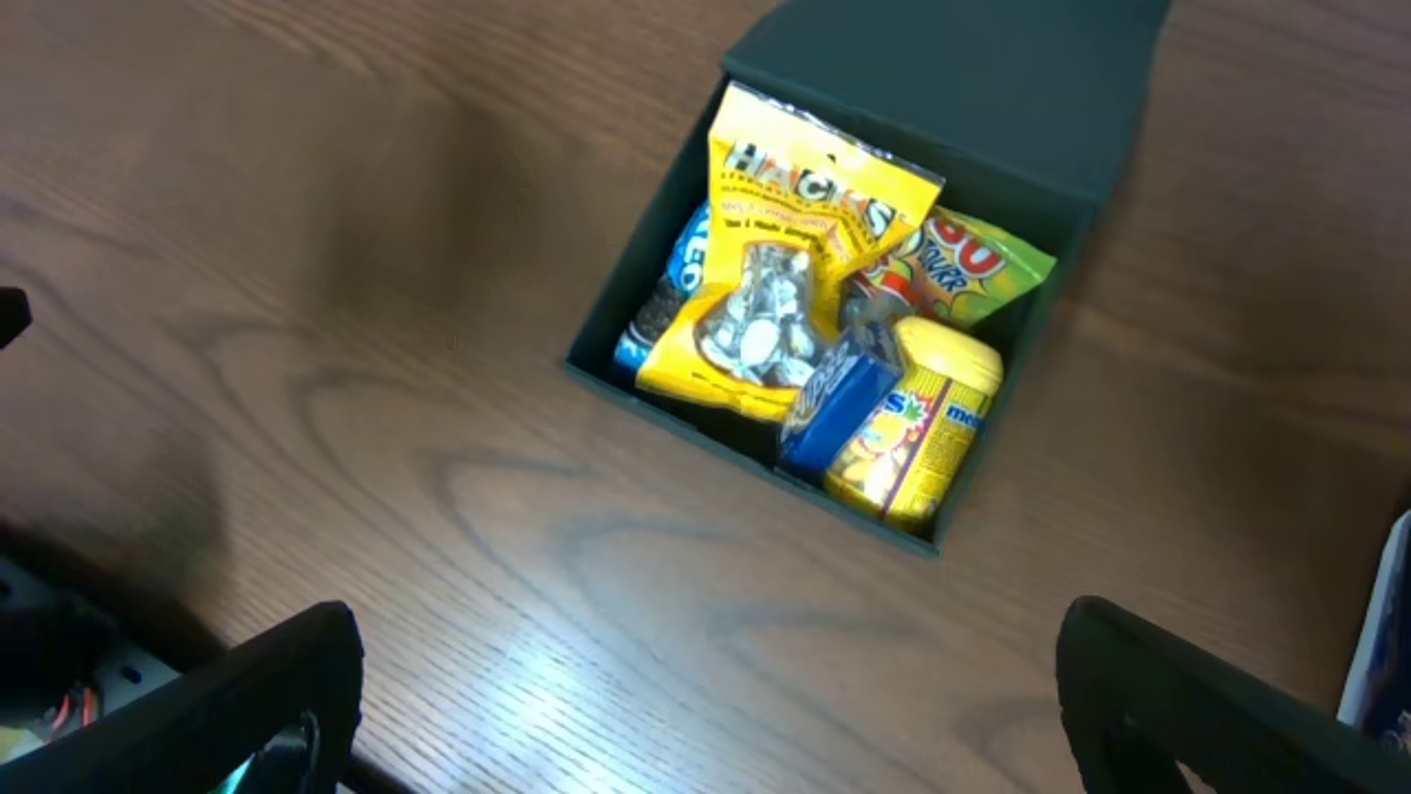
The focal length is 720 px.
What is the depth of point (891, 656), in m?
0.370
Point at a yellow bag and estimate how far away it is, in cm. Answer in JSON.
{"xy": [821, 201], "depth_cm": 35.1}
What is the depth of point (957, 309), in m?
0.367
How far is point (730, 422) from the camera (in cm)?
39.1
